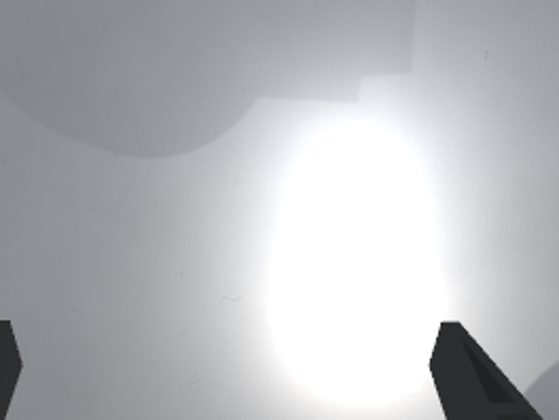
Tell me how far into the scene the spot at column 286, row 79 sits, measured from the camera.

Approximately 20.8 cm.

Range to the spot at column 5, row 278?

It's about 22.3 cm away.

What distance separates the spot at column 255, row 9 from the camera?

20.3 cm or so.

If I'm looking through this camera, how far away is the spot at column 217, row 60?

Around 20.7 cm.

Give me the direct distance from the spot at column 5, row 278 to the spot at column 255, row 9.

About 13.4 cm, straight-line.

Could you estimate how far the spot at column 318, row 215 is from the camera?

I'd say 21.7 cm.

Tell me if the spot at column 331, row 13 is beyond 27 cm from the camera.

no

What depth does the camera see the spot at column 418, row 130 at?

I'd estimate 21.0 cm.

